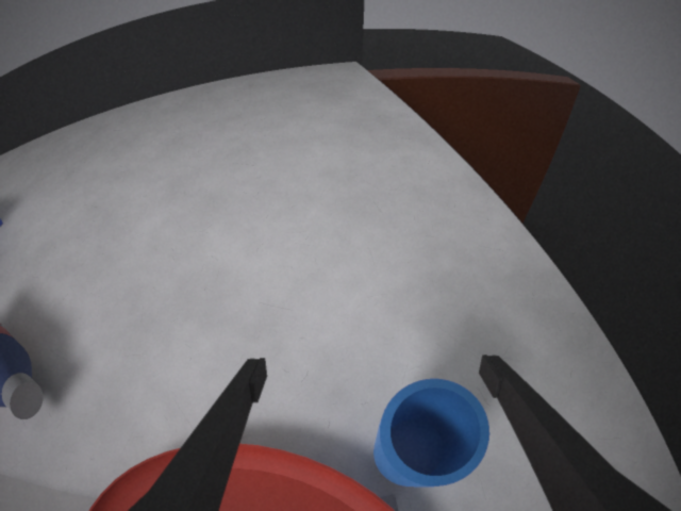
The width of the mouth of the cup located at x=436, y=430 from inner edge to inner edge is 4.1 centimetres.
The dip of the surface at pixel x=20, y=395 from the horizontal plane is 90°.
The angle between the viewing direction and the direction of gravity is 41°.
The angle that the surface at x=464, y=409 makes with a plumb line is 3°.
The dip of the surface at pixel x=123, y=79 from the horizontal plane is 90°.
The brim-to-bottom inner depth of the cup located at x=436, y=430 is 5.1 centimetres.
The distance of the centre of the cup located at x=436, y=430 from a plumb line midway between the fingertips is 3.4 centimetres.
